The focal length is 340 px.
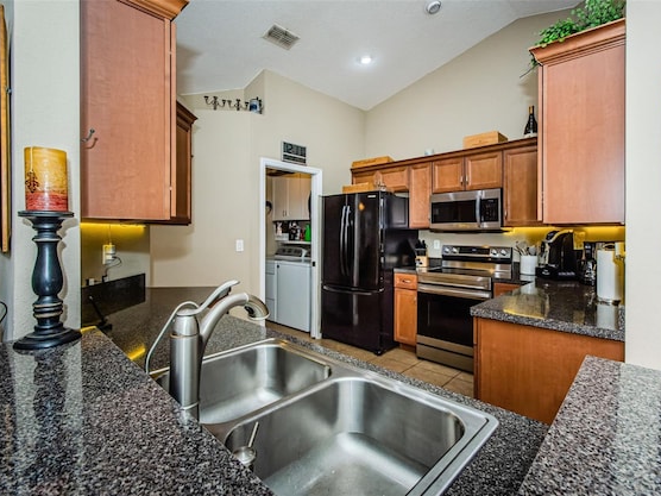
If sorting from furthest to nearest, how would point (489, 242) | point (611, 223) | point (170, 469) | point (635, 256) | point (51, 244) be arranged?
point (489, 242) → point (611, 223) → point (635, 256) → point (51, 244) → point (170, 469)

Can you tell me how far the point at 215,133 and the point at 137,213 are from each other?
2.25 m

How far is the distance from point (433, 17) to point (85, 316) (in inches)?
145

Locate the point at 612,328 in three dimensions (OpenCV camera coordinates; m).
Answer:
(1.24, 0.35, 1.41)

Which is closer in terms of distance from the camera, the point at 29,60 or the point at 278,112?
the point at 29,60

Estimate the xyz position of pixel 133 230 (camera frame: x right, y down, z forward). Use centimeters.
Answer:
(-141, -13, 251)

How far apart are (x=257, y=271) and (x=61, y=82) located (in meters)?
2.60

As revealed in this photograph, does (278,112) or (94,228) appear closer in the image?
(94,228)

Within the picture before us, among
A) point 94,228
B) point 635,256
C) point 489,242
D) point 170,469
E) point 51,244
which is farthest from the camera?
point 489,242

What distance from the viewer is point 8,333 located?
3.96ft

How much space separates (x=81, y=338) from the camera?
1114mm

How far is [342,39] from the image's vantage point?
3.35 metres

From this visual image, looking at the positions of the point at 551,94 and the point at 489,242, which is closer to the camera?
the point at 551,94

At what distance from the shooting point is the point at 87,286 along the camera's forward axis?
1978 mm

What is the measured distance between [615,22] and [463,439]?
7.38 feet

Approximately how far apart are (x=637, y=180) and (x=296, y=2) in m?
2.77

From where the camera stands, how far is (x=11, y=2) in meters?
1.19

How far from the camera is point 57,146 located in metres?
1.18

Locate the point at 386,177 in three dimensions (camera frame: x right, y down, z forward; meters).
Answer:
(0.70, -0.85, 4.07)

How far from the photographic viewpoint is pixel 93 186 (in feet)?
4.48

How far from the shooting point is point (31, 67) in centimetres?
114

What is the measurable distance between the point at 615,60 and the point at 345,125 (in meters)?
3.15

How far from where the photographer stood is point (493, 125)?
3.61 meters
